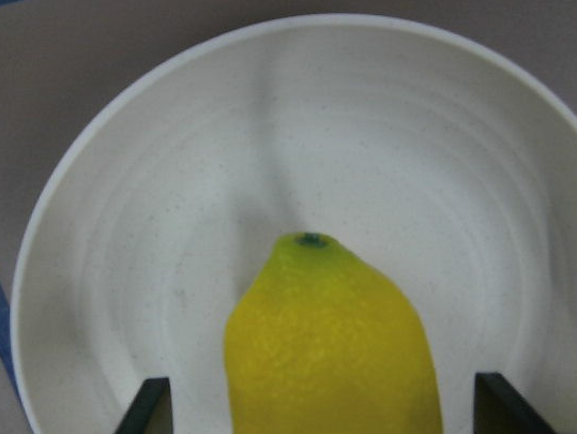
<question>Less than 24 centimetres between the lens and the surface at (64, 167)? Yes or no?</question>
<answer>Yes.</answer>
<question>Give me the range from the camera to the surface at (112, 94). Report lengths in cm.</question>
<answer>About 16 centimetres.</answer>
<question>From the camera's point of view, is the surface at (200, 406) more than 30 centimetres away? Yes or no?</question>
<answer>No.</answer>
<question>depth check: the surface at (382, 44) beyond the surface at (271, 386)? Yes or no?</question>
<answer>Yes.</answer>
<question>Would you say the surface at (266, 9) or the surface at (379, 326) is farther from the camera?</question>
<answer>The surface at (266, 9).</answer>
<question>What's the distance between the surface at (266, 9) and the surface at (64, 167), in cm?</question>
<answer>About 8 centimetres.</answer>
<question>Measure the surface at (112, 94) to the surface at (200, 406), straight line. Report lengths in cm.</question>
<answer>About 11 centimetres.</answer>
